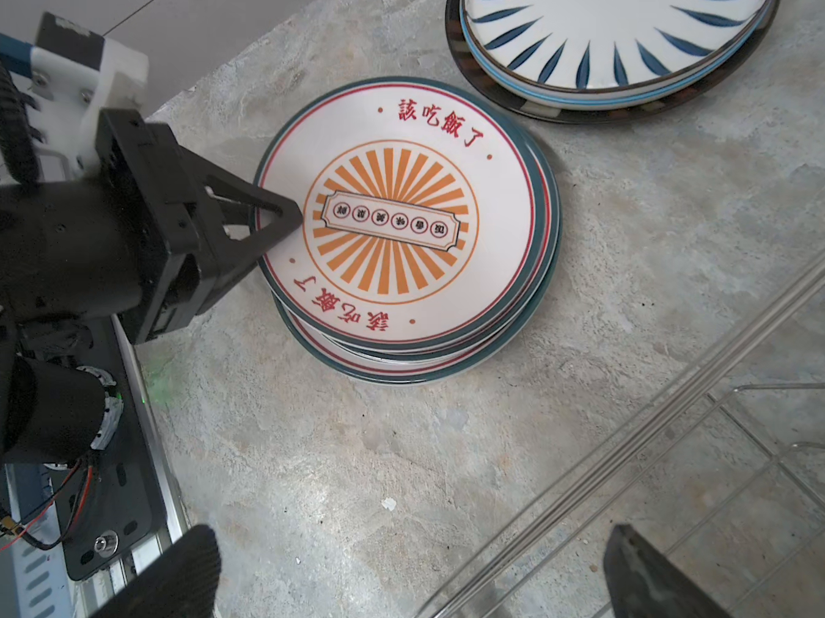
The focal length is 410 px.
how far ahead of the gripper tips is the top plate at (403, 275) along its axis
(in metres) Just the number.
0.189
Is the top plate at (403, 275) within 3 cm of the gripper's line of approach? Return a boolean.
True
